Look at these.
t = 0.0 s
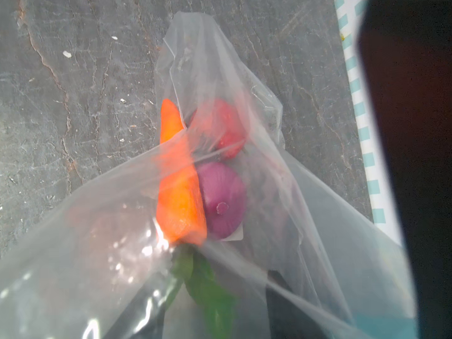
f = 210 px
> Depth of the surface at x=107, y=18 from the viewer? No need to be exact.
26 centimetres
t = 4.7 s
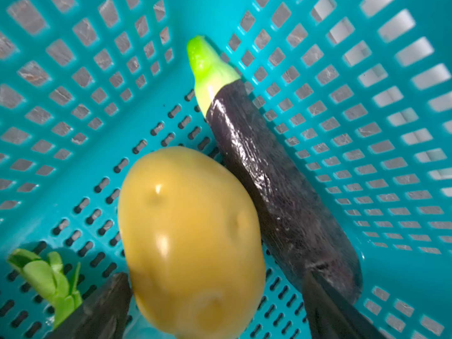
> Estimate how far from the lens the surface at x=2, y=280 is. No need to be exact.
11 centimetres
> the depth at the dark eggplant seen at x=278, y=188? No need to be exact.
12 centimetres
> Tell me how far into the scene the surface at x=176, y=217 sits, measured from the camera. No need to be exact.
8 centimetres
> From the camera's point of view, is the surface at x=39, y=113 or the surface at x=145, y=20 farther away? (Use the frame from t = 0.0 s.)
The surface at x=145, y=20
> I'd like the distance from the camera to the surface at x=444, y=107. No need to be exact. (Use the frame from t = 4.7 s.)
8 centimetres
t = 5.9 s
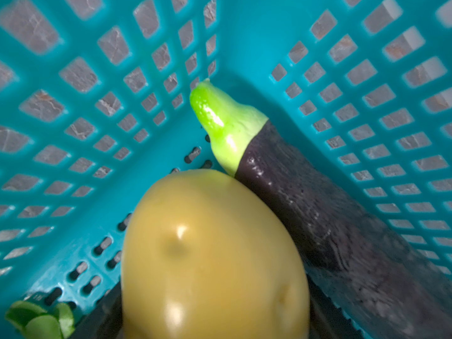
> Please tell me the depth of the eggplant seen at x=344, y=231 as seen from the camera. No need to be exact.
9 centimetres
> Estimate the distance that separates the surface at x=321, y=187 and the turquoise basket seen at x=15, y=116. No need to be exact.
10 centimetres
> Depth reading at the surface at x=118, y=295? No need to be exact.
8 centimetres
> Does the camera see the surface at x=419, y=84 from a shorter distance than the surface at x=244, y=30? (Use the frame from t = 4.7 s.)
Yes
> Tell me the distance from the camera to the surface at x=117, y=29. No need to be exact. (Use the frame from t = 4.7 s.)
8 centimetres
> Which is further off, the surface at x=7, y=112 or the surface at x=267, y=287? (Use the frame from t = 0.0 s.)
The surface at x=7, y=112
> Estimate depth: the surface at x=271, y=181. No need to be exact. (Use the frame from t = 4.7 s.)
12 centimetres
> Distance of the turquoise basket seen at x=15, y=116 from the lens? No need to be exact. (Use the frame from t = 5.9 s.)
4 centimetres
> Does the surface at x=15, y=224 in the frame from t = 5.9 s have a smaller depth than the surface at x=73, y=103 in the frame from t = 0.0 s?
Yes
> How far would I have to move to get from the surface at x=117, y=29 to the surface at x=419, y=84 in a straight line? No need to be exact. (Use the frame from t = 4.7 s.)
11 centimetres
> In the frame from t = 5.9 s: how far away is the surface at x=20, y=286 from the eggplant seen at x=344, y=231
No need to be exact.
14 centimetres
